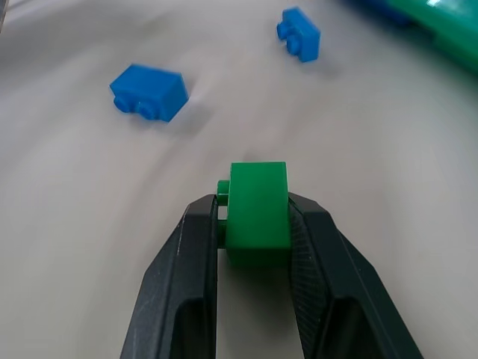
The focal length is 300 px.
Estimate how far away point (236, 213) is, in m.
0.09
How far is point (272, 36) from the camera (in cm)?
17.5
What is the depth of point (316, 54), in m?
0.15
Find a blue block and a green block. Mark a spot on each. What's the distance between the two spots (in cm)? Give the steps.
Blue block: pixel (151, 93), depth ≈ 13.5 cm
Green block: pixel (258, 229), depth ≈ 8.3 cm
Difference in the image plane ≈ 7.0 cm
Depth difference = 13.5 - 8.3 = 5.2 cm
Total distance = √(difference in the image plane² + depth difference²) = √(7.0² + 5.2²) = 8.7 cm
